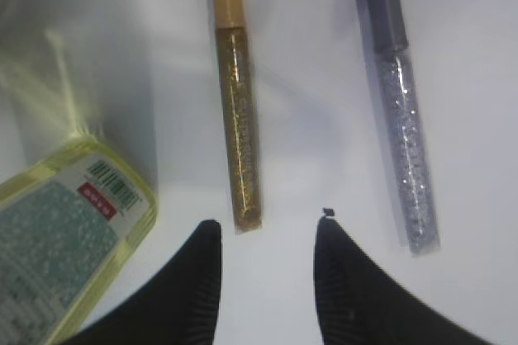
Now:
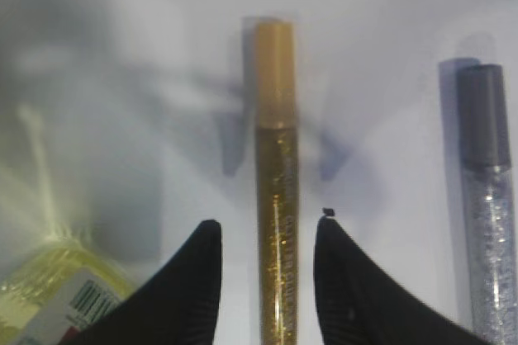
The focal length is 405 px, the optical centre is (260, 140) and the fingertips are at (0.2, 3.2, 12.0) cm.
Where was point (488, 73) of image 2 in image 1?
out of view
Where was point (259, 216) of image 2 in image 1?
[223, 102]
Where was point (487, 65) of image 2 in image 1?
out of view
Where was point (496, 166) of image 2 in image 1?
[395, 45]
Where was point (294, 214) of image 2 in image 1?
[248, 98]
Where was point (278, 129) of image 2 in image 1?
[231, 27]
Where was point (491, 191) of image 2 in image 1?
[393, 66]
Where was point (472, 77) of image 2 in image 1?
out of view
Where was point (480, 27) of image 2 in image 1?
out of view
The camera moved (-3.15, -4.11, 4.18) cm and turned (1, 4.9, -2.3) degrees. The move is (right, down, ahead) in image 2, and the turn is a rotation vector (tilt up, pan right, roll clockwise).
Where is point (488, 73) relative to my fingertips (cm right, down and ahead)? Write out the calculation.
In image 1: out of view, so can't triangulate
Estimated depth ~ 12.1 cm
Right of the camera = (x - centre x) * depth / focal length = (488 - 260) * 12.1 / 405 = 6.8 cm
Down from the camera = (y - centre y) * depth / focal length = (73 - 140) * 12.1 / 405 = -2.0 cm
From the fingertips = (right, down, depth) - fingertips = (6.8, -2.0, 12.1) - (0.2, 3.2, 12.0) = (6.6, -5.2, 0.1) cm
Would the fingertips close on that exact spot? no
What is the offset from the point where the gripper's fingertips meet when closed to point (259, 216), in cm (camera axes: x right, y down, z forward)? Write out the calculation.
In image 1: (223, 102)
Lens distortion: small
Corrected for the turn = (223, 102) rotated by (-1, -4.9, 2.3) degrees = (189, 107)
Parallax in y = 107 - 216 = -109 px
Pixels from centre = 107 - 140 = -33 px
Depth = (focal length * move down - pixels from centre * move ahead) / parallax = (405 * (-4.11) - (-33) * 4.18) / (-109) = (-1664.55 - (-137.94)) / (-109) = -1526.61 / (-109) = 14.0 cm
Right of the camera = (x - centre x) * depth / focal length = (259 - 260) * 14.0 / 405 = 0.0 cm
Down from the camera = (y - centre y) * depth / focal length = (216 - 140) * 14.0 / 405 = 2.6 cm
From the fingertips = (right, down, depth) - fingertips = (0.0, 2.6, 14.0) - (0.2, 3.2, 12.0) = (-0.2, -0.6, 2.0) cm
Would the fingertips close on that exact spot? no
